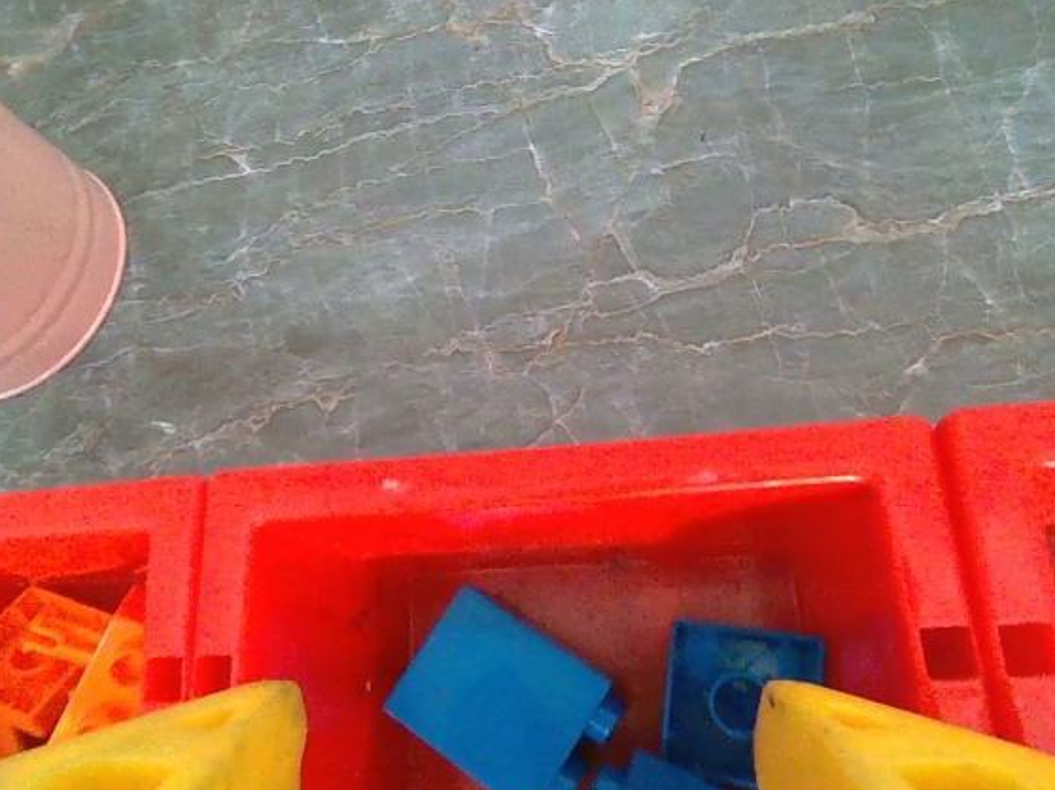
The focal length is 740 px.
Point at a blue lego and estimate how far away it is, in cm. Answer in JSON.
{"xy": [498, 700], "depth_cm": 15.3}
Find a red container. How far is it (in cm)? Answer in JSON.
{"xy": [717, 522], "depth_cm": 13.4}
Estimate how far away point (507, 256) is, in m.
0.220
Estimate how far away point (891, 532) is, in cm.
10.7
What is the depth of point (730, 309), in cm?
20.3
